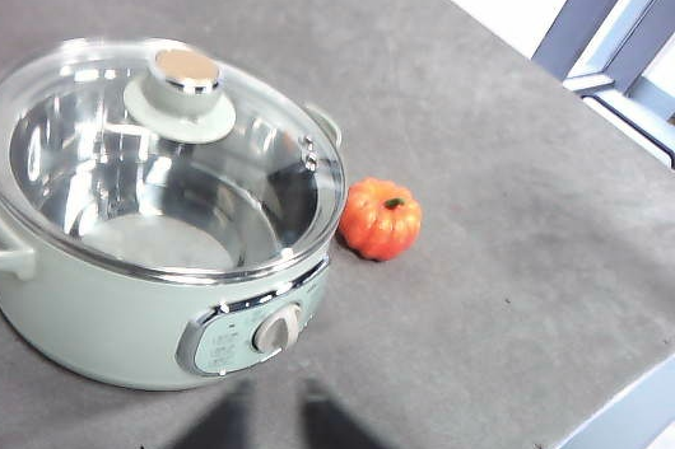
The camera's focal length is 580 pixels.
the pot depth value (cm): 51
the knob at column 277, row 332 grip opening (cm): 4
depth of the knob at column 277, row 332 (cm): 38
